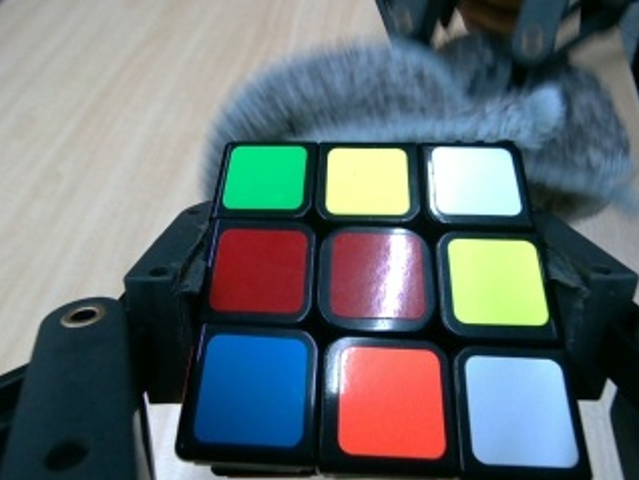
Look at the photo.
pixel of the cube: (378, 302)
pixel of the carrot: no carrot in this image
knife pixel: not in this picture
